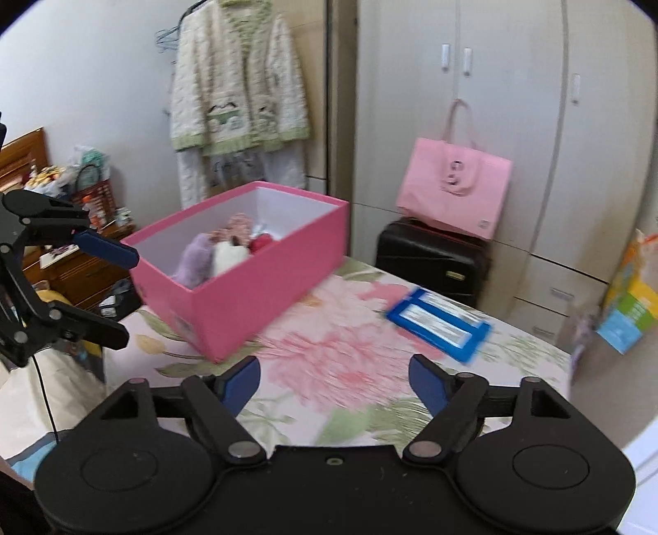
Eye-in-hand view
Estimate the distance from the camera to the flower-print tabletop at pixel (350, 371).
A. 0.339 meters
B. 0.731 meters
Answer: A
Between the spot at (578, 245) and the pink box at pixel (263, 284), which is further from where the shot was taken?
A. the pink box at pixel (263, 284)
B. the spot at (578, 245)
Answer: B
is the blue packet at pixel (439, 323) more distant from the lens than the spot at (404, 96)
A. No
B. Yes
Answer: A
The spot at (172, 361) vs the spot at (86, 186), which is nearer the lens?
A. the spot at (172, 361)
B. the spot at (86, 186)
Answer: A
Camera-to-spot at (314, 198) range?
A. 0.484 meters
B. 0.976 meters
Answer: A
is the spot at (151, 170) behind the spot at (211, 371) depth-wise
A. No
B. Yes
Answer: B
